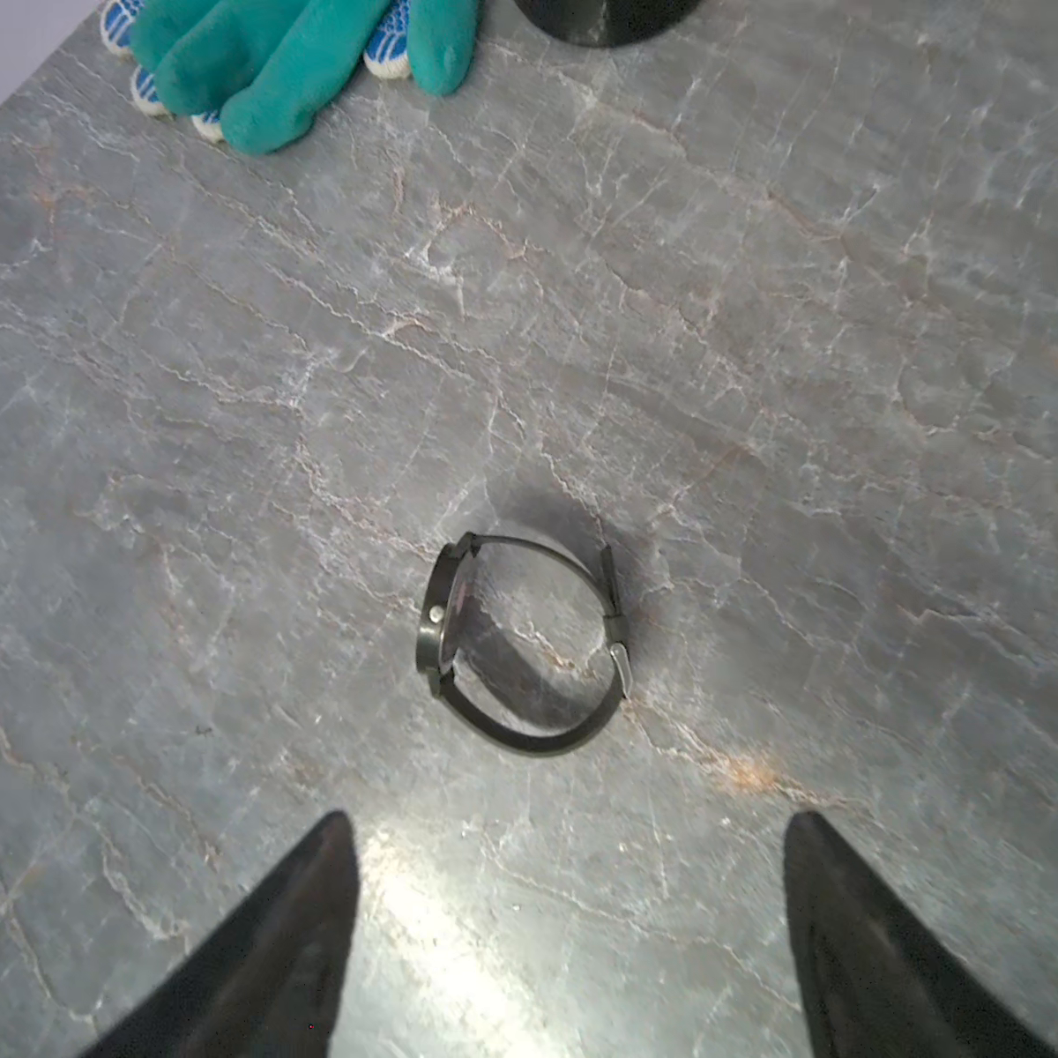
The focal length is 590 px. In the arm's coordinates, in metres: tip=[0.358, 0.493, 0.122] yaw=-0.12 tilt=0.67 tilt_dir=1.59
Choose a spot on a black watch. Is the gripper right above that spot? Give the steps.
Black watch: pixel (446, 589)
Spot straight below the gripper: (602, 746)
Gap right in the picture ≈ -0.045 m
Gap up in the picture ≈ 0.045 m
Picture right, in the arm's axes = (cos(yaw), sin(yaw)) = (cos(-0.12), sin(-0.12)) = (0.993, -0.120)
Picture up, in the arm's axes = (-sin(yaw), cos(yaw)) = (0.120, 0.993)
Move = gap right × picture right + gap up × picture up = -0.045 × (0.993, -0.120) + 0.045 × (0.120, 0.993) = (-0.039, 0.050) m
New position = tip + move = (0.358, 0.493) + (-0.039, 0.050) = (0.319, 0.543) m
Distance to move = √((-0.039)² + 0.050²) = 0.063 m
Lined up (within 0.02 m)? 0.063 ≥ 0.02, so no
